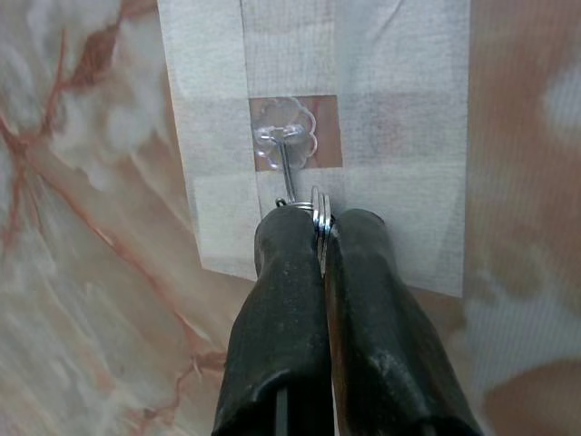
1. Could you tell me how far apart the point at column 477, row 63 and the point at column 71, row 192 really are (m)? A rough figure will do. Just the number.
0.20
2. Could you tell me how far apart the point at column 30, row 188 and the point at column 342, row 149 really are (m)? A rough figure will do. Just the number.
0.20
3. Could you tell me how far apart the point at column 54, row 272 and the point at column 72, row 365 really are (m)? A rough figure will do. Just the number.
0.08
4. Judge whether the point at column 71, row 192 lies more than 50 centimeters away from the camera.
no
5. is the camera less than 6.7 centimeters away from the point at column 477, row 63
no
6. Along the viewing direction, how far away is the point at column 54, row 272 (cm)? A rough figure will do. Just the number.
24
